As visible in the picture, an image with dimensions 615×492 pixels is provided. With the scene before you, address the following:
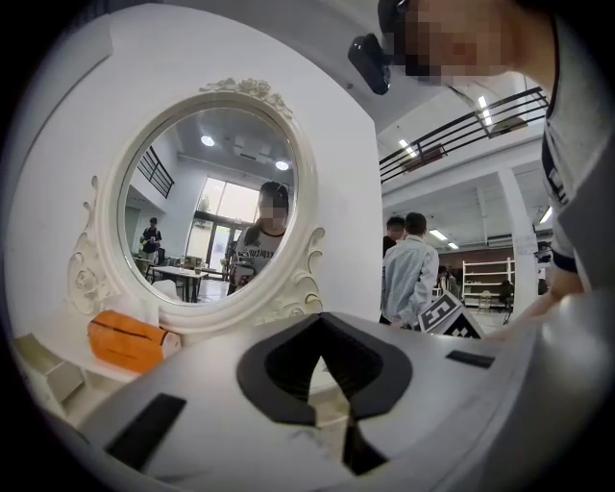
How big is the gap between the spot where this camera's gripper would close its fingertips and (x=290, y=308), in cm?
22.3

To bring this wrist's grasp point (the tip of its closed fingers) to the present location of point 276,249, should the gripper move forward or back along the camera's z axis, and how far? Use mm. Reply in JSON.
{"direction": "forward", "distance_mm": 214}

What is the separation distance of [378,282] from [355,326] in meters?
0.504

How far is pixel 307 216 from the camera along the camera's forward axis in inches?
13.79

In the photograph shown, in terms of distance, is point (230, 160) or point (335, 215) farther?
point (335, 215)

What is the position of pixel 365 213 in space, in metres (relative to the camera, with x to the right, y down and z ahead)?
(0.198, -0.118, 0.515)

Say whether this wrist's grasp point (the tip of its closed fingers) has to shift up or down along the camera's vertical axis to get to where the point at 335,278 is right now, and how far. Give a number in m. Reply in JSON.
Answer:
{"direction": "down", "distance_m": 0.044}

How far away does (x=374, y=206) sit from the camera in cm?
55.1

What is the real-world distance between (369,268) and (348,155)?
0.441m

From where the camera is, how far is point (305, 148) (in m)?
0.356

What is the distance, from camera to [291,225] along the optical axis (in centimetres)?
33.8

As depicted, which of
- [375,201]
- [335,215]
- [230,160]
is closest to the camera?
[230,160]

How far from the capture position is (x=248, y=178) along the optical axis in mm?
338

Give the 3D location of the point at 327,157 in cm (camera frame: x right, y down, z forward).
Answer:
(5.0, -29.8, 44.3)

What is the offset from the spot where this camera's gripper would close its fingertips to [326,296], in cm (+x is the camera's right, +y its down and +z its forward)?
(3.1, 9.1, 28.4)

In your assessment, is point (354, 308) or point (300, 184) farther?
point (354, 308)

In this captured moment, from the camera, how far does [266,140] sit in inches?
13.77

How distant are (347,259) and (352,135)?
0.544m

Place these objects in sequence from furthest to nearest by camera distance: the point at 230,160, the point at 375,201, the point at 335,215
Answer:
the point at 375,201 → the point at 335,215 → the point at 230,160

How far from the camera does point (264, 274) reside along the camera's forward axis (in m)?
0.292

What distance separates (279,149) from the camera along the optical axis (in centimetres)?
36.1

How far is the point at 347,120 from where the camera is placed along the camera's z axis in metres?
0.536

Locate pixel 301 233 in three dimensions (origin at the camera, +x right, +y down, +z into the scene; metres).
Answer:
(-0.026, -0.029, 0.337)

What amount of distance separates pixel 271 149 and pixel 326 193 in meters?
0.205

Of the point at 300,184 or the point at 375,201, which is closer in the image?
the point at 300,184

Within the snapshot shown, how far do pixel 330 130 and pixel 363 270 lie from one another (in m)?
0.541
